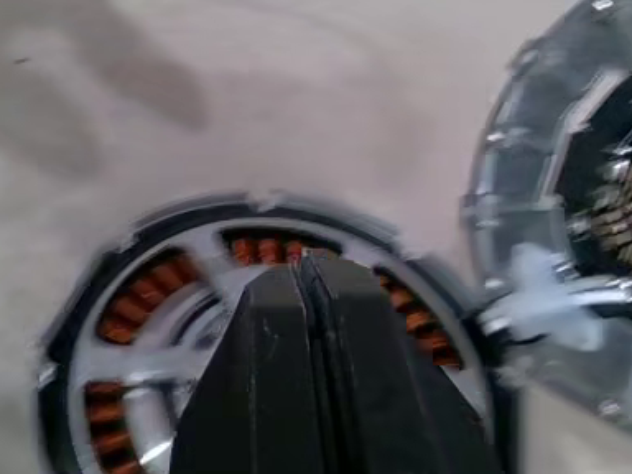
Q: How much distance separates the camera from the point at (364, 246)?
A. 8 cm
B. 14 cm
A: B
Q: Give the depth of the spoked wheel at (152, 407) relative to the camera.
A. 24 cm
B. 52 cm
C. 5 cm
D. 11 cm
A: D
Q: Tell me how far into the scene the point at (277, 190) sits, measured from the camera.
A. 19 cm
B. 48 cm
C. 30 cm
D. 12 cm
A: A
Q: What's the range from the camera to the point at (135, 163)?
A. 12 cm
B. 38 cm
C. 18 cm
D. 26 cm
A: C
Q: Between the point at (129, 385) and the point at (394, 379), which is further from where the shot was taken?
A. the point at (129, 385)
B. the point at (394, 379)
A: A
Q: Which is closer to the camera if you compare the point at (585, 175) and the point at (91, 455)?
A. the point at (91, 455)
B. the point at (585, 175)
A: A
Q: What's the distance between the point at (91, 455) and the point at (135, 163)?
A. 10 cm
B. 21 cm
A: A
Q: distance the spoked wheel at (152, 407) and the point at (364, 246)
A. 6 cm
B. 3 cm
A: A
